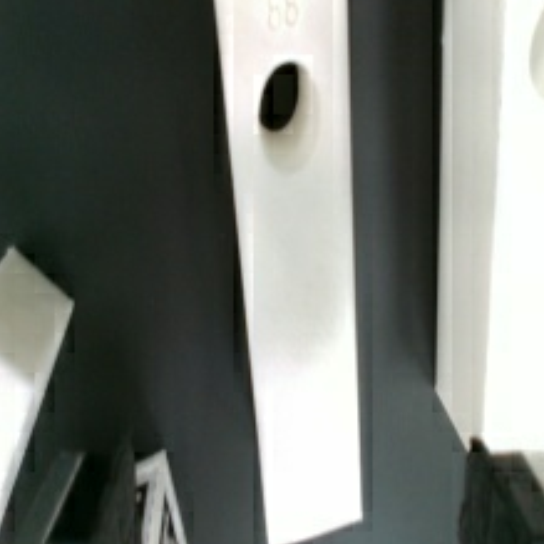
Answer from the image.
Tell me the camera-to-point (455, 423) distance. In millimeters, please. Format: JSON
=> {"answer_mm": 143}
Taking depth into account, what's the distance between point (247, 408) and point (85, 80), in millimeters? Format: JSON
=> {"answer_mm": 83}
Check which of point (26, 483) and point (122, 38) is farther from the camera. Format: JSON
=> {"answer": "point (26, 483)"}
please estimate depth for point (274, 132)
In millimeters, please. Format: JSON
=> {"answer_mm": 123}
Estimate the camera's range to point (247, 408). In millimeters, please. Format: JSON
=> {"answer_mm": 149}
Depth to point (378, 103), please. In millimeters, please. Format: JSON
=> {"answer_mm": 131}
